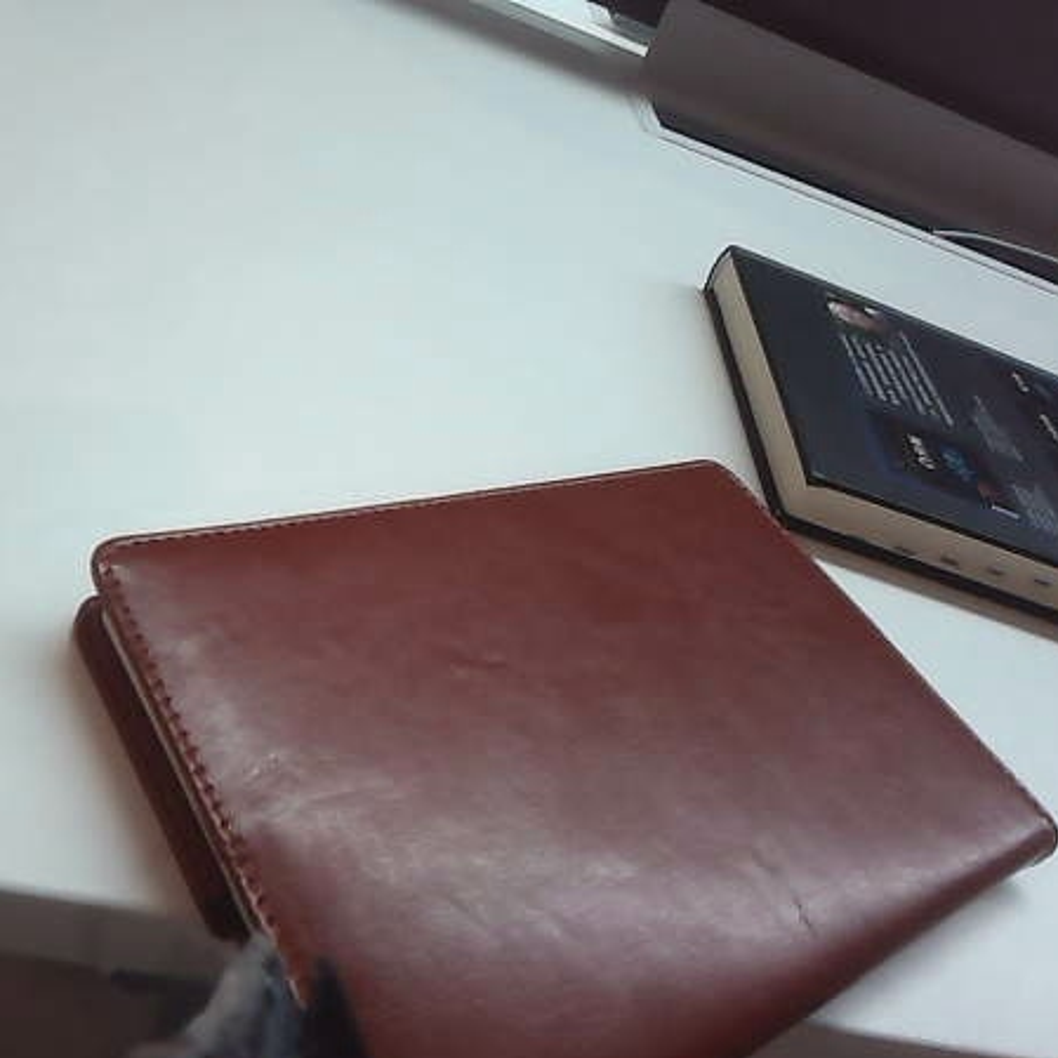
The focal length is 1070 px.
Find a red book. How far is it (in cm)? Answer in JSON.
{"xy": [564, 778], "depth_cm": 23.4}
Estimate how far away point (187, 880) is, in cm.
20.9
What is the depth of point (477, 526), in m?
0.285
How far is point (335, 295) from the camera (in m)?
0.386
